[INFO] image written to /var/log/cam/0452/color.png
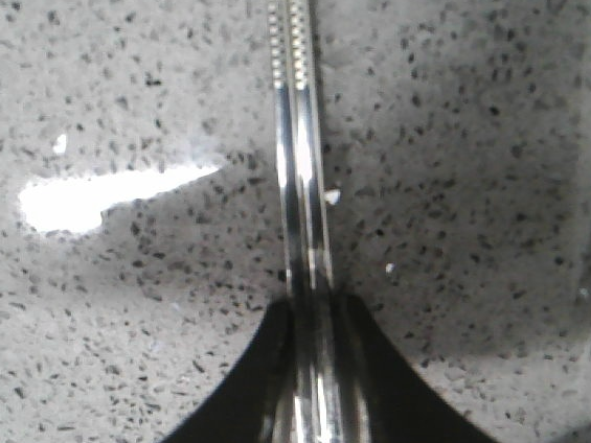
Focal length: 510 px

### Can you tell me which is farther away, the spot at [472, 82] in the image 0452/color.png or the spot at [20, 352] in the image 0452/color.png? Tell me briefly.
Looks like the spot at [20, 352] in the image 0452/color.png.

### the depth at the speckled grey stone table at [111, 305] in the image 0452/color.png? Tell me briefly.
Approximately 12.3 centimetres.

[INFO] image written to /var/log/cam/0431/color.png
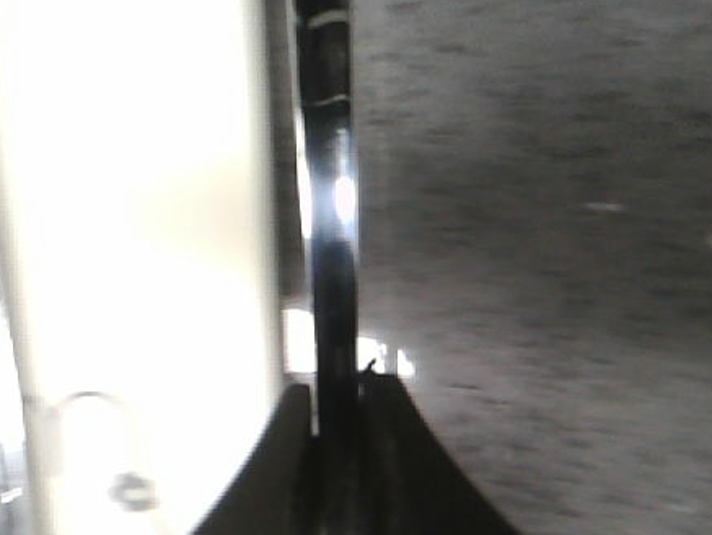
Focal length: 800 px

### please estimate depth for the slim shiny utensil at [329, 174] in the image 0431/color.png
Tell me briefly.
Roughly 10.1 centimetres from the viewpoint.

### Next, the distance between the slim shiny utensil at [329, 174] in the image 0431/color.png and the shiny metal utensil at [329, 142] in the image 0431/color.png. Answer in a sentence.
My estimate is 0.4 centimetres.

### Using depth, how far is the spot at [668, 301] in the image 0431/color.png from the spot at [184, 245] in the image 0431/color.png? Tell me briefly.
Approximately 12.0 centimetres.

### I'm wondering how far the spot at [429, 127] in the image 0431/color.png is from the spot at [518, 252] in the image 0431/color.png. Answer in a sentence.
The distance is about 3.7 centimetres.

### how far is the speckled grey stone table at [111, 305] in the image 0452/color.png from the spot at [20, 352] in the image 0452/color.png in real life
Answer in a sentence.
My estimate is 2.7 centimetres.

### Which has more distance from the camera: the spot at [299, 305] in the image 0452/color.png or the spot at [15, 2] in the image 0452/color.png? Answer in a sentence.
The spot at [299, 305] in the image 0452/color.png is the more distant one.

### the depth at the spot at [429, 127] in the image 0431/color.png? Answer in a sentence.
It's about 19.5 centimetres away.

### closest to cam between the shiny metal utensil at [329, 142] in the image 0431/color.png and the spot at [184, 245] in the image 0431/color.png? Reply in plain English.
Should be the shiny metal utensil at [329, 142] in the image 0431/color.png.

